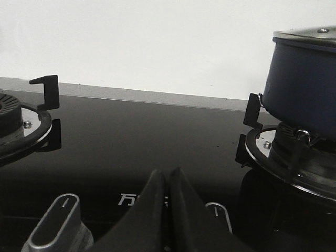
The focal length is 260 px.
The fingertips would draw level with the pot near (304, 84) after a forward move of 14 centimetres.
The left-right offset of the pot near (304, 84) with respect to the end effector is 13 centimetres to the right.
